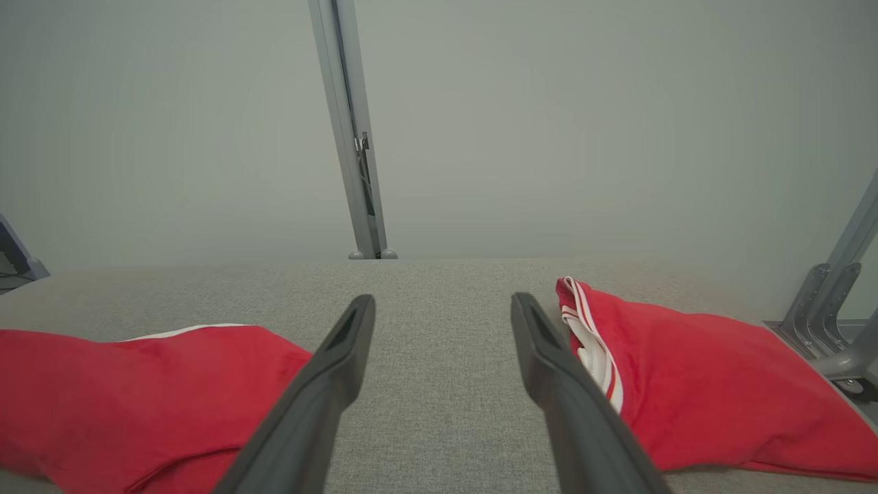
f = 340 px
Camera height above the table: 0.212 metres
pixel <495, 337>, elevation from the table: 0.000 metres
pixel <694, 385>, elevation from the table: 0.018 metres
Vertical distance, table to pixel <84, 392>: 0.052 metres
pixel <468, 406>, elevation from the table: 0.000 metres
